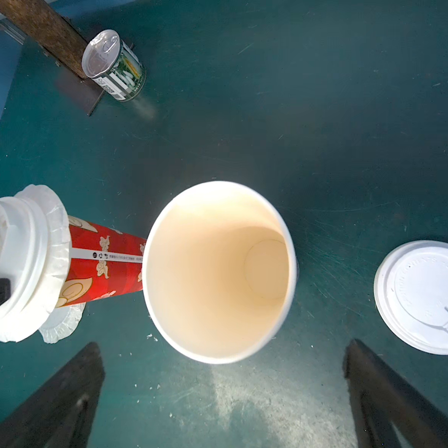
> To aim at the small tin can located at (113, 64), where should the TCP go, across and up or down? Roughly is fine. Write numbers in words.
Left: six inches and up: four inches
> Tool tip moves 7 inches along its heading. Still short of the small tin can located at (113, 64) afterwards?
Yes
